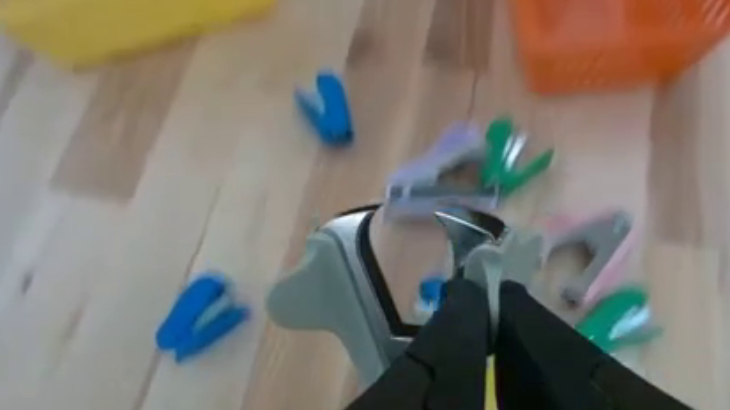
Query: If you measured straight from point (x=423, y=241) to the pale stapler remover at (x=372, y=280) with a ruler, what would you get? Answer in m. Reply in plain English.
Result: It's about 0.160 metres.
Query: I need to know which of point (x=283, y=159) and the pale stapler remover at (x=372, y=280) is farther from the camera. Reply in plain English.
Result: My answer is point (x=283, y=159).
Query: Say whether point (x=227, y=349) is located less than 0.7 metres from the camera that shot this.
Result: Yep
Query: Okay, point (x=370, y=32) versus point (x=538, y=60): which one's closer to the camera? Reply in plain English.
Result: That would be point (x=538, y=60).
